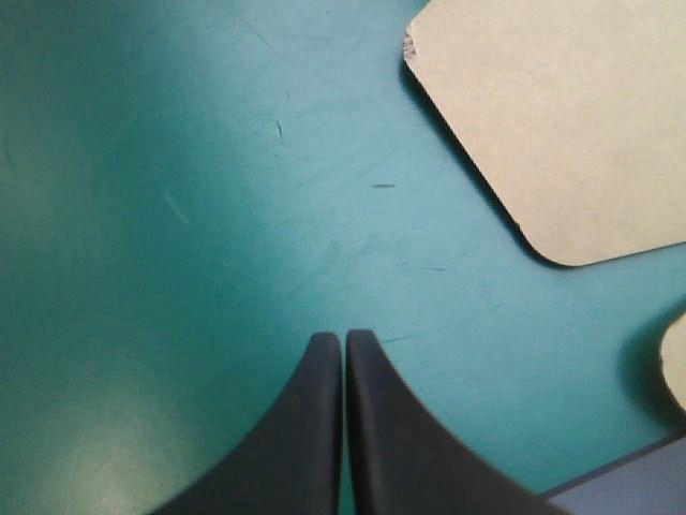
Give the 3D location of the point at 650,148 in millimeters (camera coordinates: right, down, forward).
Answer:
(127, -34, 219)

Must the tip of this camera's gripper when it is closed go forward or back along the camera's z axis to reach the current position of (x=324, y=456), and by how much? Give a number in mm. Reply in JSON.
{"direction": "back", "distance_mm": 49}

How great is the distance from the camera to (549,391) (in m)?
0.20

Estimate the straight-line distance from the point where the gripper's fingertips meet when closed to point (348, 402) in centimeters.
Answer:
1.9

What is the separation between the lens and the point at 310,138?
0.23m

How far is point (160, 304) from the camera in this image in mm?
208

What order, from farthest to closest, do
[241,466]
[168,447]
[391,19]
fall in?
[391,19] → [168,447] → [241,466]

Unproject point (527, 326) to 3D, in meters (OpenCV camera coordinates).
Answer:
(0.072, 0.036, 0.203)

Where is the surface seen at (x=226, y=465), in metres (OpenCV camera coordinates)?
(-0.014, 0.030, 0.069)

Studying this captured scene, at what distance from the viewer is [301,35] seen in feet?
0.78

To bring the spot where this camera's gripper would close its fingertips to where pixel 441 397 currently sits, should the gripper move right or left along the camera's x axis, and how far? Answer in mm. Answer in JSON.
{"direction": "right", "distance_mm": 36}

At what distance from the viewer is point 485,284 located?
208 millimetres

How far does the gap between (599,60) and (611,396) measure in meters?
0.14

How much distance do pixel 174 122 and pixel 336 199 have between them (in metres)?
0.08

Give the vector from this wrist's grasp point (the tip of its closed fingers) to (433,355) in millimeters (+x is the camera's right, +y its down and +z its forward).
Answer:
(34, 16, 81)

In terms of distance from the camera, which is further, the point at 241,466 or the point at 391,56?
the point at 391,56

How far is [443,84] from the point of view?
0.23 meters

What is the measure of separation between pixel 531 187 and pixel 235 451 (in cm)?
17.7

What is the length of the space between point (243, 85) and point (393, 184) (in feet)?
0.26

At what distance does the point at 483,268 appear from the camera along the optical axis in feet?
0.69

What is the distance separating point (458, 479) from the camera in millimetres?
65

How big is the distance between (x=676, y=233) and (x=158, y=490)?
0.22 metres

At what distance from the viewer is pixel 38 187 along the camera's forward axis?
0.22 metres

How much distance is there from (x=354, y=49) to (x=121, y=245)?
5.10 inches

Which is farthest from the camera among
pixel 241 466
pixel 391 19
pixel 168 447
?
pixel 391 19

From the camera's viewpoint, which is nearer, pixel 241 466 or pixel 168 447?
pixel 241 466
